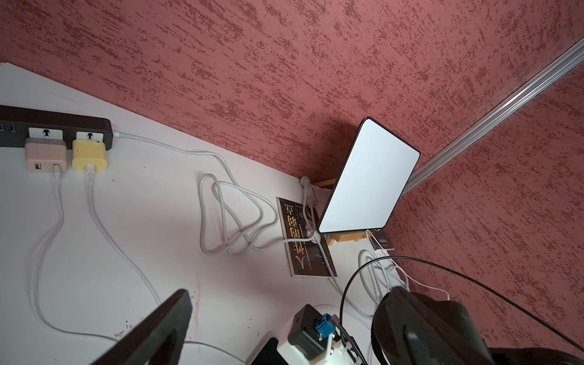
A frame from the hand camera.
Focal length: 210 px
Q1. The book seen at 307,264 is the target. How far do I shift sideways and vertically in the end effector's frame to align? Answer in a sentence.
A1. Go 0.042 meters right and 0.304 meters down.

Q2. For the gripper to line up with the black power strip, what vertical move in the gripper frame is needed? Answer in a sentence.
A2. Offset is 0.006 meters up.

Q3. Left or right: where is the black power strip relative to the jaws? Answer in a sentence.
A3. I'm going with left.

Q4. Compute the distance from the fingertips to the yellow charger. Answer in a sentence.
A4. I estimate 0.434 meters.

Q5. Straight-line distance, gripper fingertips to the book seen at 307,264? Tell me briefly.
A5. Estimated at 0.427 meters.

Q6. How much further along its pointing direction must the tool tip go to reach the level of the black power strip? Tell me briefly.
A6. Roughly 0.295 meters.

